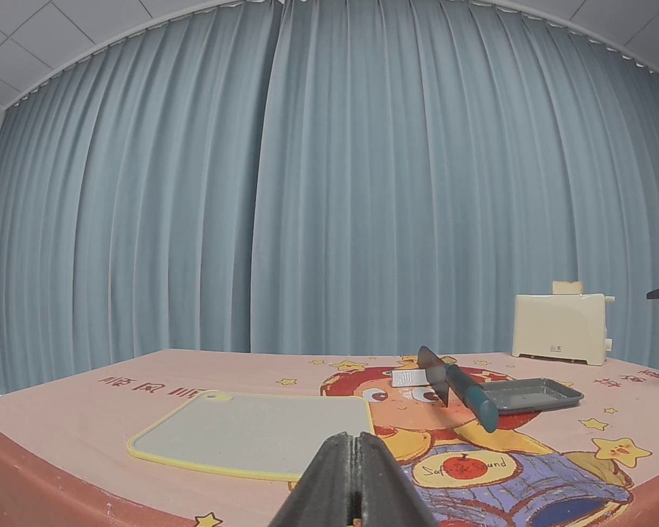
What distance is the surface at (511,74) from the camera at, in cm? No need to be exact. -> 128 cm
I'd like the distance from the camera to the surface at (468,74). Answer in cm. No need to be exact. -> 130 cm
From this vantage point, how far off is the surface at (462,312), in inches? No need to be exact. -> 46 in
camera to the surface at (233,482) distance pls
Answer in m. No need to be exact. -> 0.18 m
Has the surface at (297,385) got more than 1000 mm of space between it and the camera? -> No
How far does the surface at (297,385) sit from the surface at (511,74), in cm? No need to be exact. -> 192 cm
